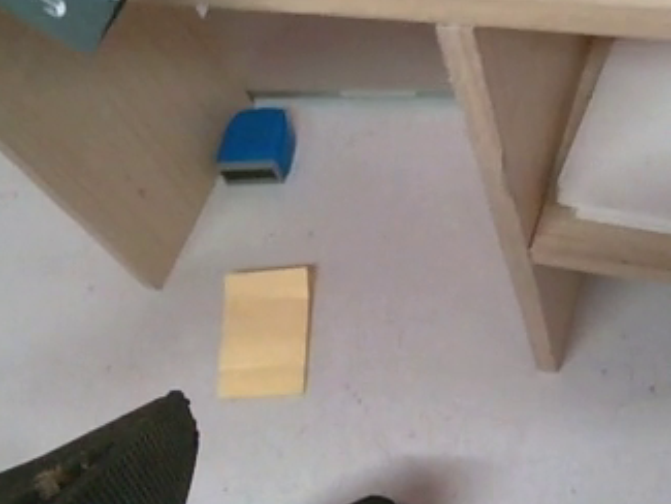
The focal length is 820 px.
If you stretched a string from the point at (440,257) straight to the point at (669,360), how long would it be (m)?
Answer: 0.142 m or so.
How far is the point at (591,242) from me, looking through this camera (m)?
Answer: 0.306 m from the camera.
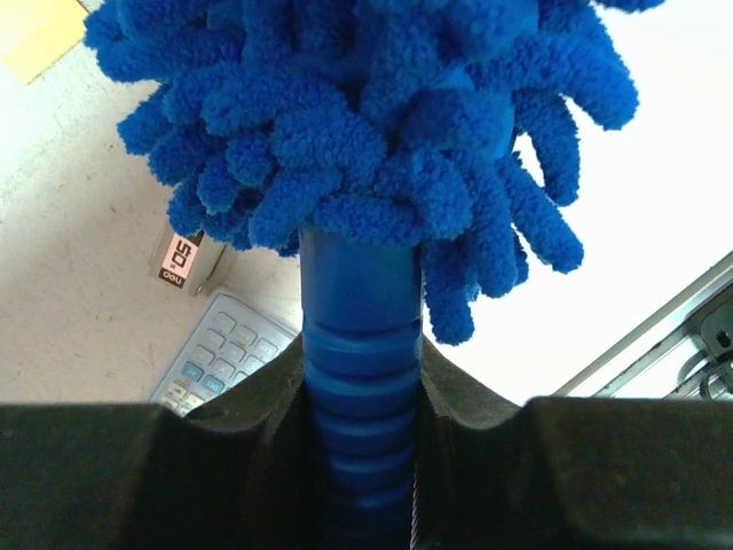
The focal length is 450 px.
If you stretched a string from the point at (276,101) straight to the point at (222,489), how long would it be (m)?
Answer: 0.061 m or so.
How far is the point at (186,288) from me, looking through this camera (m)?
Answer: 0.219 m from the camera.
